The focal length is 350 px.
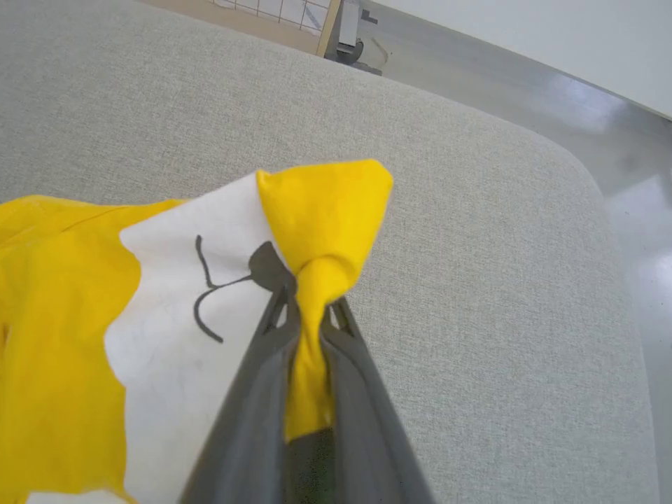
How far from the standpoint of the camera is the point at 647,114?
4.028 feet

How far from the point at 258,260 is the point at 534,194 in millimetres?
310

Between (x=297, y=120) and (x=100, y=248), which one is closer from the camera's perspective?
(x=100, y=248)

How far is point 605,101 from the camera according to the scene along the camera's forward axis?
3.874 feet

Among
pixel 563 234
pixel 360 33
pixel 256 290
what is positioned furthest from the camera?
pixel 360 33

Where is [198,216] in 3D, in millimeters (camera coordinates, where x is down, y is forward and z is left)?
(-11, 109, 45)

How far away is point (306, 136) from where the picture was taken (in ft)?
0.874

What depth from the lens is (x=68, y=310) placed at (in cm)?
11.8

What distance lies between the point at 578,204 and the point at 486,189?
0.112 m

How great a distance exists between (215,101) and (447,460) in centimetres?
28.7

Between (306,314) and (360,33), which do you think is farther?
(360,33)

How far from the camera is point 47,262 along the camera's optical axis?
120mm

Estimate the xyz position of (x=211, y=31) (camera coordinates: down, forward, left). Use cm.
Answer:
(-19.2, 28.7, 10.7)

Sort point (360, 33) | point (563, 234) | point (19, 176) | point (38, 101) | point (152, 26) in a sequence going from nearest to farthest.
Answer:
point (19, 176), point (38, 101), point (152, 26), point (563, 234), point (360, 33)

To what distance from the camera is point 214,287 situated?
0.363 feet

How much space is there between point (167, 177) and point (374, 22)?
0.996m

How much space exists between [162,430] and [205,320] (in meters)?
0.039

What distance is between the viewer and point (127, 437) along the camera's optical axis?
4.27 inches

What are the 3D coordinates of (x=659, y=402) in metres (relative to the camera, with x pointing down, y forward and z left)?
(0.329, 0.805, -0.704)

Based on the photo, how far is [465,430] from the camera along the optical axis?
0.729ft

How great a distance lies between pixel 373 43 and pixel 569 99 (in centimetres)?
63.8

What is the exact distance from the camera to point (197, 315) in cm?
11.0
